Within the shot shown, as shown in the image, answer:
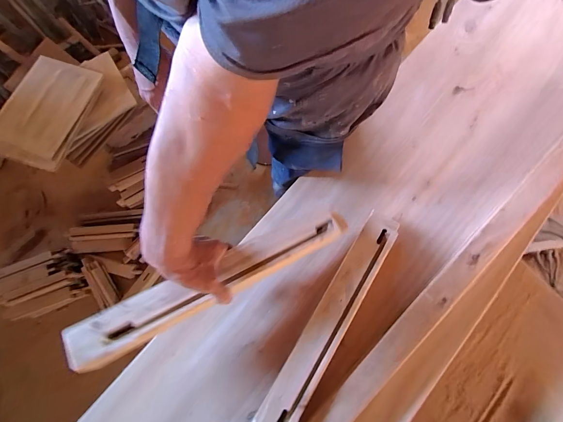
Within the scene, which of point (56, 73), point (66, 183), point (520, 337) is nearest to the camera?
point (520, 337)

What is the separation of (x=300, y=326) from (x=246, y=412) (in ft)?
0.55

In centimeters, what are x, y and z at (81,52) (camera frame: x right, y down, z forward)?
(-97.5, -77.4, 145.2)

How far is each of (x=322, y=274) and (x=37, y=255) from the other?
120.0 centimetres

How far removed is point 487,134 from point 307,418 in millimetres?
652

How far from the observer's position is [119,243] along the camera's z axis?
1.21 metres

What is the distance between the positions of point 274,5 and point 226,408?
23.22 inches

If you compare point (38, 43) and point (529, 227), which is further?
point (38, 43)

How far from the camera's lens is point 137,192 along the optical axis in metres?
1.23

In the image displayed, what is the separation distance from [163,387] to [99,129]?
843mm

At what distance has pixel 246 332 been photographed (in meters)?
0.56

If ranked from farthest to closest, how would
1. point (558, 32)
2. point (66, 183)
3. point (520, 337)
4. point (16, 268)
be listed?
1. point (66, 183)
2. point (16, 268)
3. point (558, 32)
4. point (520, 337)

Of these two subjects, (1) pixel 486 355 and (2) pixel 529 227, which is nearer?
(2) pixel 529 227

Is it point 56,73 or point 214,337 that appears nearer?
point 214,337

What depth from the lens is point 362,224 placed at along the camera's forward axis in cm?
59.4

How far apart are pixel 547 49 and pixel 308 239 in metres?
0.76

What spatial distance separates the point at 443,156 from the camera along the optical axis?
635 millimetres

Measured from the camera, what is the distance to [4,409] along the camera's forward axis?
46.92 inches

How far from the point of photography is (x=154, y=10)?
0.27m

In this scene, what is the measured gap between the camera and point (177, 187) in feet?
1.01

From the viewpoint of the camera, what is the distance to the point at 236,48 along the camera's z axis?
0.581 ft

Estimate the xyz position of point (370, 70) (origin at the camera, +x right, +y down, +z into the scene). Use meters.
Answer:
(0.115, -0.181, 0.383)

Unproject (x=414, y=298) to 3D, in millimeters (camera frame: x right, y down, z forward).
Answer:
(239, 157, 532)
